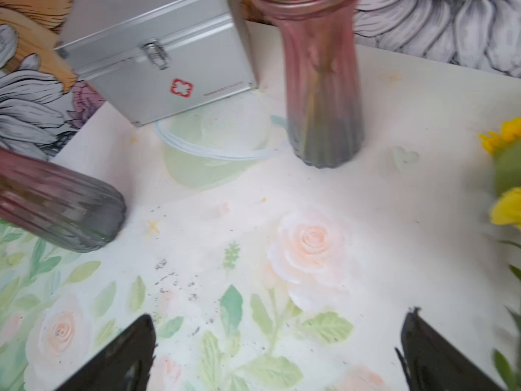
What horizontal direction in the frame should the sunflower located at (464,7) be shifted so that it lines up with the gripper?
left
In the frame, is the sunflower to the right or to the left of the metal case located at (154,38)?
right
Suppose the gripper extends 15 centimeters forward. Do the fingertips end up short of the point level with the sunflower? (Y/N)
Y
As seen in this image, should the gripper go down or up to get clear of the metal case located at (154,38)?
down
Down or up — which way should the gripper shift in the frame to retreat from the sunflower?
down
